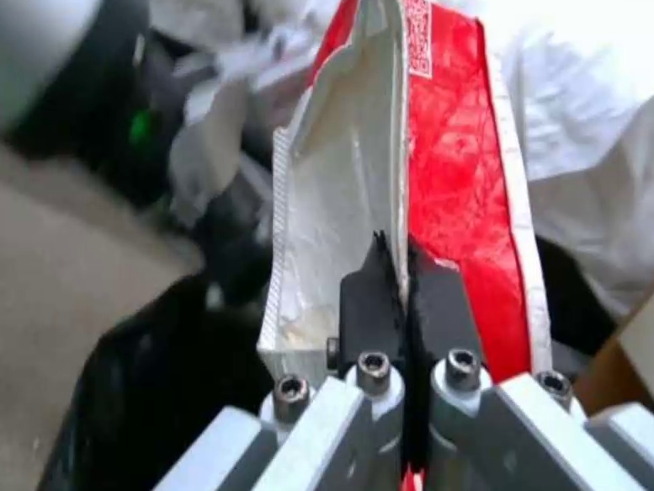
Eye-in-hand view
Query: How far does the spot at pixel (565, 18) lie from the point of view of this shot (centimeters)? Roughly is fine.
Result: 53 cm
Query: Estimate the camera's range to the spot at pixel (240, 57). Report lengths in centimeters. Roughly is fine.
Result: 20 cm
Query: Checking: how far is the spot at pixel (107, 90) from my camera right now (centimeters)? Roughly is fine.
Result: 15 cm
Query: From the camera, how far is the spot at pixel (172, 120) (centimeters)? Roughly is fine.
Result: 17 cm
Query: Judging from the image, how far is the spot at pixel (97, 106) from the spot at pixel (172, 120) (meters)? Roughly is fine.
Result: 0.03 m
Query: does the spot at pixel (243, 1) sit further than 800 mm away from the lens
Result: no
